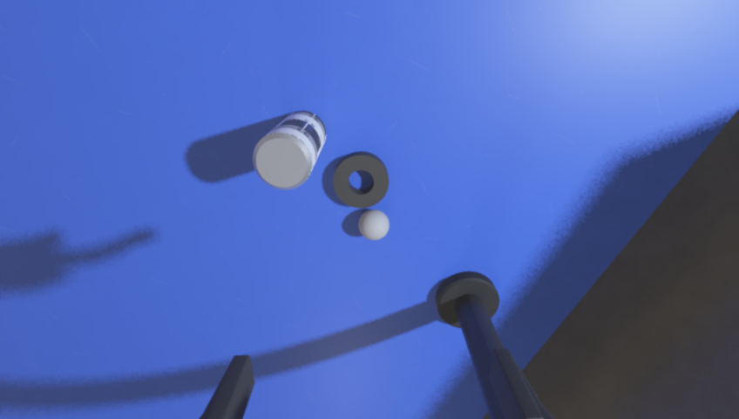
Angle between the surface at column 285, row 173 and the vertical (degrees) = 90
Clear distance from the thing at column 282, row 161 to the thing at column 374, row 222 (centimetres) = 10
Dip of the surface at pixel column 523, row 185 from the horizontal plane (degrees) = 0
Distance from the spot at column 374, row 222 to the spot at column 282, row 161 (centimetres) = 17
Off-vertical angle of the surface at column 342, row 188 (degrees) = 90
